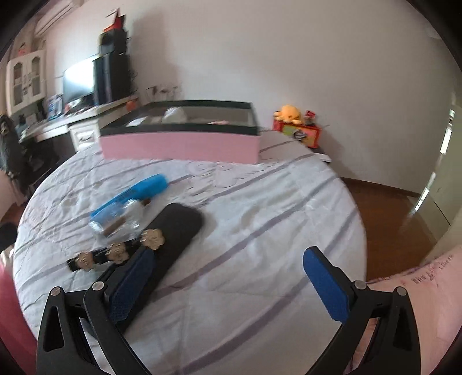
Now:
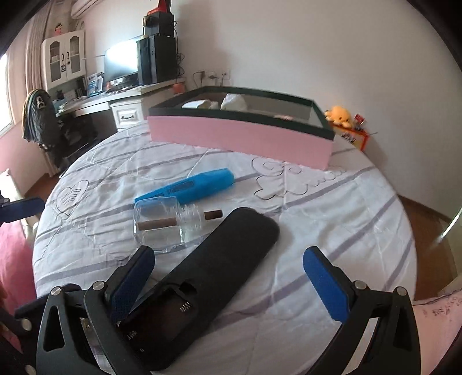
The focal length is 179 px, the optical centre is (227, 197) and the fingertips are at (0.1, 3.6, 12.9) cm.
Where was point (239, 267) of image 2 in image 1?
[168, 249]
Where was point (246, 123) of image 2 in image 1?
[183, 133]
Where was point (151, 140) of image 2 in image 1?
[103, 158]
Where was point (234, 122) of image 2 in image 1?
[173, 133]
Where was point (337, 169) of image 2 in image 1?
[269, 161]
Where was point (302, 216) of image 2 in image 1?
[228, 204]
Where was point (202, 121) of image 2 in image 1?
[144, 136]
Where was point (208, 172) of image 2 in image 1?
[146, 179]
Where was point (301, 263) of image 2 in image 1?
[224, 243]
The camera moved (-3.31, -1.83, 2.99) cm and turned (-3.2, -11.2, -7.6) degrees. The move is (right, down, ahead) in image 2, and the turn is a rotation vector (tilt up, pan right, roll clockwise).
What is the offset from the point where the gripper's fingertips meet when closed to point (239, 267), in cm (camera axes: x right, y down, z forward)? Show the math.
In image 1: (168, 249)
Lens distortion: too large to triangulate
Depth by eye ≈ 11.5 cm
Right of the camera ≈ 0.8 cm
Down from the camera ≈ 4.7 cm
Offset = (right, down, depth) − fingertips = (0.8, 4.7, 11.5) − (0.1, 3.6, 12.9) = (0.7, 1.1, -1.4) cm
Would closing now pinch that exact spot? yes
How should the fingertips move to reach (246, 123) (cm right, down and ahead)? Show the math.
In image 1: (183, 133)
Lens distortion: too large to triangulate
Depth by eye ≈ 21.5 cm
Right of the camera ≈ 2.4 cm
Down from the camera ≈ -9.5 cm
Offset = (right, down, depth) − fingertips = (2.4, -9.5, 21.5) − (0.1, 3.6, 12.9) = (2.3, -13.1, 8.6) cm
Would closing now pinch that exact spot? no
